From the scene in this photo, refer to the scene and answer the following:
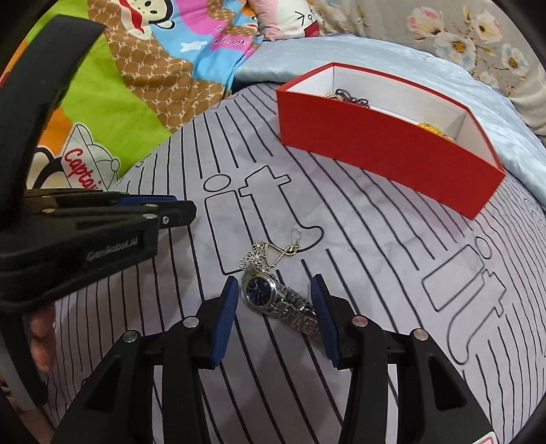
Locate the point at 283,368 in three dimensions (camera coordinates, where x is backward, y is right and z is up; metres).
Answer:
(-0.107, 0.006, -0.083)

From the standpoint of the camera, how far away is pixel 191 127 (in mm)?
269

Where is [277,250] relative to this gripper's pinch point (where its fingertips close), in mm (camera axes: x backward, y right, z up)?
(-21, 1, 22)

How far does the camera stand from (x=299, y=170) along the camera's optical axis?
0.193 meters

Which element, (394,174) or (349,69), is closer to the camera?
(394,174)

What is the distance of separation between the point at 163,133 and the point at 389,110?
38.7 cm

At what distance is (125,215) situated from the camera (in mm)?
75

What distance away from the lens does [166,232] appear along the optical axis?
0.550 ft

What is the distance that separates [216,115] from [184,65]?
18.7 cm

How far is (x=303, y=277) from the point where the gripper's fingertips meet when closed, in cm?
2.1

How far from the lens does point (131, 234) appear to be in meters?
0.069

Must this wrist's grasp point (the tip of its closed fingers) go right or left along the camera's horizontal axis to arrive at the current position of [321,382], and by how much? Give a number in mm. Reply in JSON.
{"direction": "right", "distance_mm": 27}

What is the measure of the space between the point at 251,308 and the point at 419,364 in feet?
0.340

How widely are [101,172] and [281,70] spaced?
0.344 m

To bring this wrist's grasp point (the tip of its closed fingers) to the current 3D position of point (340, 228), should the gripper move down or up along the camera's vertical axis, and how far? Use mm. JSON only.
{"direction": "up", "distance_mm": 37}

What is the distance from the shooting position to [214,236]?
16.2 centimetres

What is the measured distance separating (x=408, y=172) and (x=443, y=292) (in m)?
0.108

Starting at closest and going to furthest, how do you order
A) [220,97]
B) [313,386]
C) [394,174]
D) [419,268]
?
[313,386], [419,268], [394,174], [220,97]

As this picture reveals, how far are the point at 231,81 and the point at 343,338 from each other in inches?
17.91

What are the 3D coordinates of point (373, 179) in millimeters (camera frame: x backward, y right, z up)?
(-180, 93, 47)

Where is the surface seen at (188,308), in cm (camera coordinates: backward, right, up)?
(-13.2, -5.9, -5.5)

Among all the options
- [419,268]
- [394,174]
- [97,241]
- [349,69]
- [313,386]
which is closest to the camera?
[97,241]

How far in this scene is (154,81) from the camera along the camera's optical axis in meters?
0.277

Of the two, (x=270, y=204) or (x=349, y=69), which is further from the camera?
(x=349, y=69)

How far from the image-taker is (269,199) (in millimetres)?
177

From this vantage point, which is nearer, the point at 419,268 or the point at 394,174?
the point at 419,268

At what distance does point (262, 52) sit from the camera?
0.422 m
